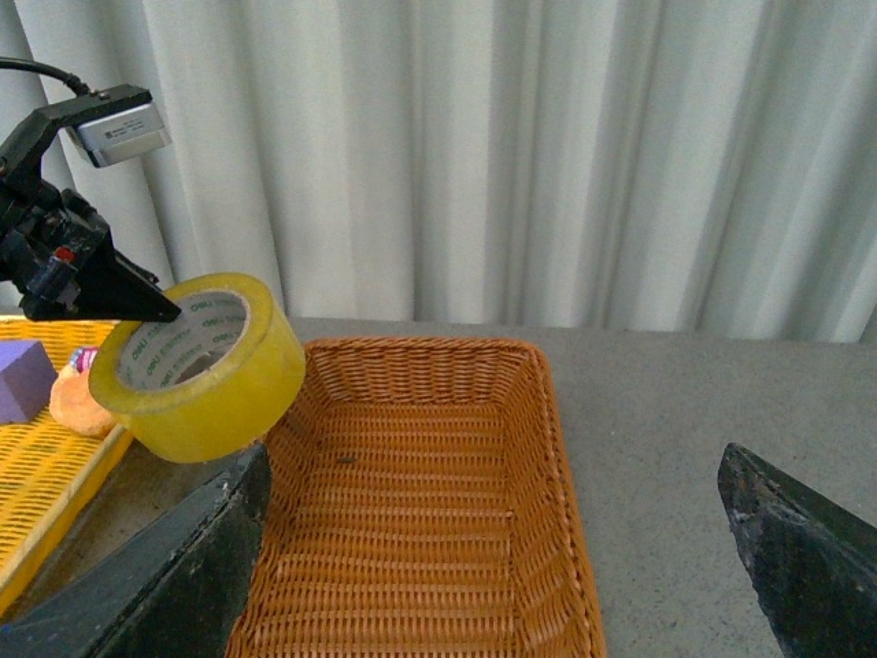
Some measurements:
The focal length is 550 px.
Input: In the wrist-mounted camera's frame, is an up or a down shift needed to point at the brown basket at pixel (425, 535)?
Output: Down.
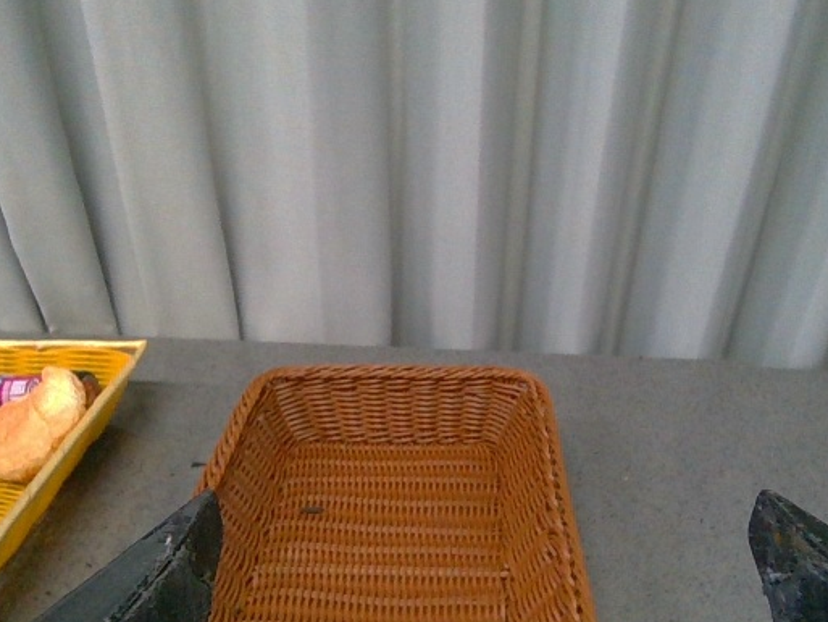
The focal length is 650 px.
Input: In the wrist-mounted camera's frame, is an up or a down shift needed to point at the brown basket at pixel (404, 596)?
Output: Down.
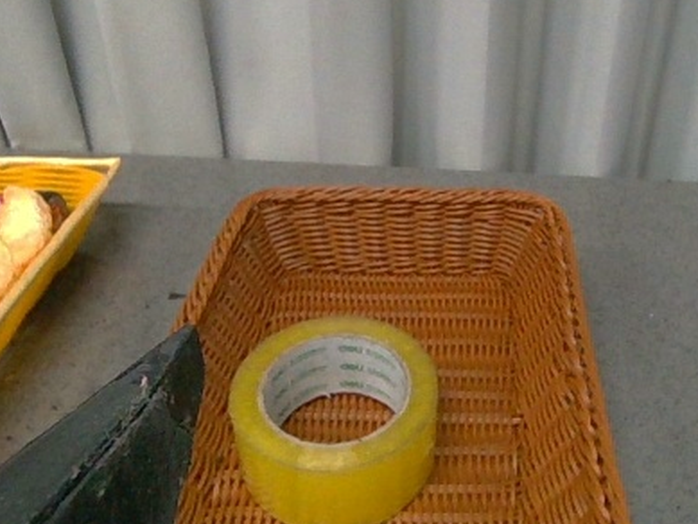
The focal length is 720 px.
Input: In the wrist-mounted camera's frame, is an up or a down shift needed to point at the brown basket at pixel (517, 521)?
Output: Down.
